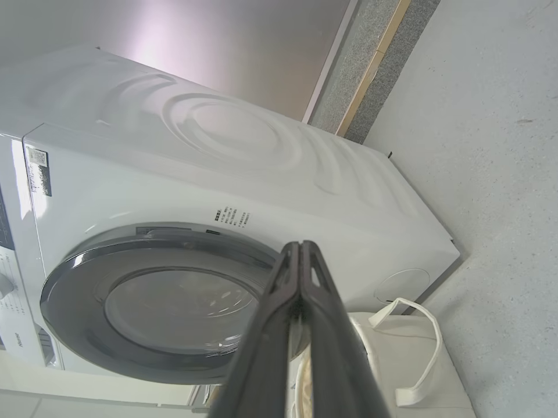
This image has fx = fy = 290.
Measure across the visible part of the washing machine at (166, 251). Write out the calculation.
Actual size: about 66.0 cm
Endpoints: (122, 375), (223, 95)
Size in the image = sqrt((223 - 122)^2 + (375 - 95)^2) = 298 px
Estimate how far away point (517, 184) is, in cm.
50.4
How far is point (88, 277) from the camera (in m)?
0.443
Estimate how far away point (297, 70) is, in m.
1.248
